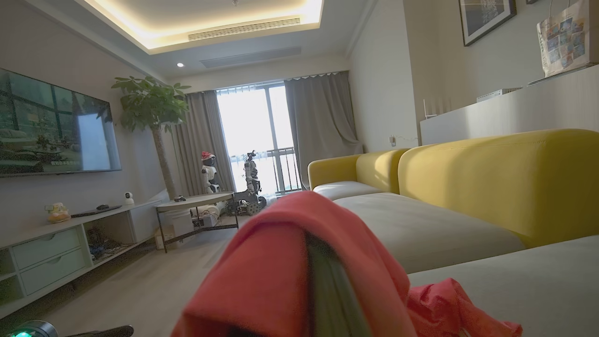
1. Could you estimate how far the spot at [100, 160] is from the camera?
The spot at [100, 160] sits about 220.4 centimeters away.
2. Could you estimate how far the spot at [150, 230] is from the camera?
The spot at [150, 230] sits about 220.9 centimeters away.
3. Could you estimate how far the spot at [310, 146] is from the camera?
The spot at [310, 146] sits about 373.6 centimeters away.
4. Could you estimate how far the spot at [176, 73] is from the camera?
The spot at [176, 73] sits about 385.5 centimeters away.
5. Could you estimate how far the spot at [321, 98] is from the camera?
The spot at [321, 98] sits about 378.2 centimeters away.
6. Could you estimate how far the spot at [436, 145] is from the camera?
The spot at [436, 145] sits about 133.7 centimeters away.
